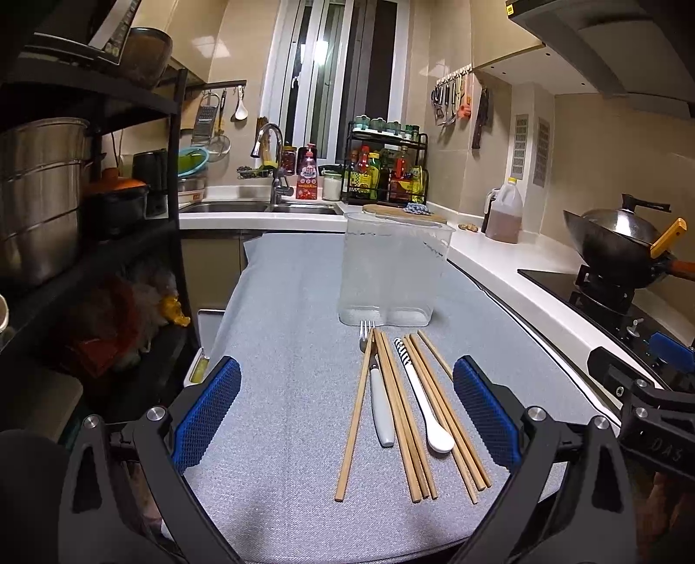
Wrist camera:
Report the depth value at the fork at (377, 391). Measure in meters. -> about 0.258 m
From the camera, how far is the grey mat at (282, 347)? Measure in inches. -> about 12.5 in
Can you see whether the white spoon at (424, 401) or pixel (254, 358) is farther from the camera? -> pixel (254, 358)
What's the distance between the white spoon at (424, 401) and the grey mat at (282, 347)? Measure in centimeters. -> about 17.8 cm
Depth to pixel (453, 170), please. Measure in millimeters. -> about 997 mm
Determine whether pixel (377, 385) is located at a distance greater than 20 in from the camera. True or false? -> false
